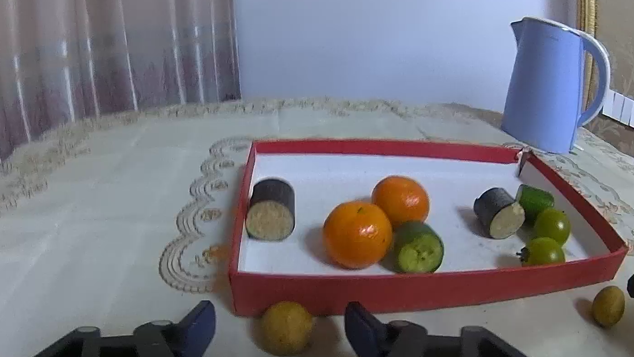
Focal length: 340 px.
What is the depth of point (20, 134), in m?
0.614
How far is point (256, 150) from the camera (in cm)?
31.4
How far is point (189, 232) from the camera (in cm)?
25.2
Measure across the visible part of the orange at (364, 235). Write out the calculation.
Real size ≈ 4.4 cm
Edges: (323, 235), (392, 235)
Apparent size = 392 − 323 = 69 px
